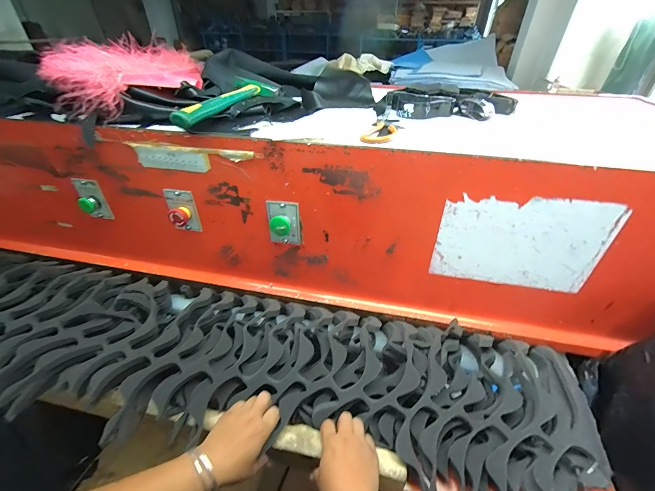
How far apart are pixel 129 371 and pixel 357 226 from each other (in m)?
0.457

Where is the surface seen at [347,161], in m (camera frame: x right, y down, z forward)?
(0.032, -0.133, 0.478)

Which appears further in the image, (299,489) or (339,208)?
(299,489)

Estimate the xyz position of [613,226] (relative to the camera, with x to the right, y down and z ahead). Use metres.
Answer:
(0.419, -0.027, 0.445)

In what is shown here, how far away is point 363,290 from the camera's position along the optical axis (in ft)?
2.075

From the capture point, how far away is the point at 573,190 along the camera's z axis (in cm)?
42.5

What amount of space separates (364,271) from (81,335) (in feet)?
1.755

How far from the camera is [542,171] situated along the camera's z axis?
0.422 meters

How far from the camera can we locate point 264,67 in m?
0.782

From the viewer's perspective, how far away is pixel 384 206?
510mm

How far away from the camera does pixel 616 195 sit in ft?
1.380

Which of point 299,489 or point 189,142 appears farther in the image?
point 299,489

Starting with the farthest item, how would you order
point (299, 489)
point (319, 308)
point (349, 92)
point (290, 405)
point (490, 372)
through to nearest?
point (299, 489), point (349, 92), point (319, 308), point (490, 372), point (290, 405)

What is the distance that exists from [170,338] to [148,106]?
1.387 feet

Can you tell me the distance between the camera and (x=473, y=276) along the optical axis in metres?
0.550

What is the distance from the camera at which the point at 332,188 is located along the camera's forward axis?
0.515 meters

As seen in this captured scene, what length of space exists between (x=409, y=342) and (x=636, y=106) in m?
0.739

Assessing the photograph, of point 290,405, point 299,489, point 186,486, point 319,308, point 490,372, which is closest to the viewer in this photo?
point 186,486

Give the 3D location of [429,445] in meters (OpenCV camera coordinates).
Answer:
(0.151, 0.295, 0.449)

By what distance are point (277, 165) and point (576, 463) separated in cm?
63.2

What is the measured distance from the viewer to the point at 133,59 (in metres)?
0.580

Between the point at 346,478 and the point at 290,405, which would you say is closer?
the point at 346,478

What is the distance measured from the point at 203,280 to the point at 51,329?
272mm
